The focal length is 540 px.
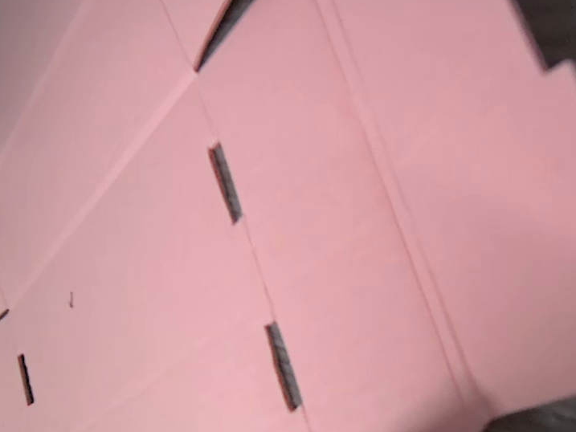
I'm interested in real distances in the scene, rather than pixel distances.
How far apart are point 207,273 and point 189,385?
0.097 feet

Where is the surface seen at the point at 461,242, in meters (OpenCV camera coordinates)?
(0.028, 0.004, 0.085)

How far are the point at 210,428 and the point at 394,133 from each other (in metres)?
0.09

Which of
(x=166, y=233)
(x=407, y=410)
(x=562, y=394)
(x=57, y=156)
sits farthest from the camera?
(x=57, y=156)

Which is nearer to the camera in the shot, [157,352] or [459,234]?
[459,234]

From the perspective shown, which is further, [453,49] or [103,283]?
[103,283]

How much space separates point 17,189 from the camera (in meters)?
0.23

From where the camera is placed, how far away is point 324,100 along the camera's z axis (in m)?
0.11

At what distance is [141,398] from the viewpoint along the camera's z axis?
16.4 cm

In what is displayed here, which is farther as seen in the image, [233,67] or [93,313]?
[93,313]

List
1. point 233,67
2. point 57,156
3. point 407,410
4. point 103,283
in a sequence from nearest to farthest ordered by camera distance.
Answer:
point 407,410 → point 233,67 → point 103,283 → point 57,156

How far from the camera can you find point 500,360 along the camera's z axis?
8.1 centimetres

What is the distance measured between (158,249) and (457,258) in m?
0.10

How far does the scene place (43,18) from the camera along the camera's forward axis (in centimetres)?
20.6

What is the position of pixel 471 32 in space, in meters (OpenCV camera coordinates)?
(0.027, -0.025, 0.081)

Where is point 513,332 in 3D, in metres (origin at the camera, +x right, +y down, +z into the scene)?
(0.035, 0.017, 0.078)

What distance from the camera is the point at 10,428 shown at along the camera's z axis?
23.5 cm

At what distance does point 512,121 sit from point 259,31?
0.07 metres

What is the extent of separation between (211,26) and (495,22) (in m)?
0.08

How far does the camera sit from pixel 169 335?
154 mm

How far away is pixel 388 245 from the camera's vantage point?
0.326 ft

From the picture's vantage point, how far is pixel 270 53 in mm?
125

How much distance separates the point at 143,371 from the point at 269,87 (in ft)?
0.29
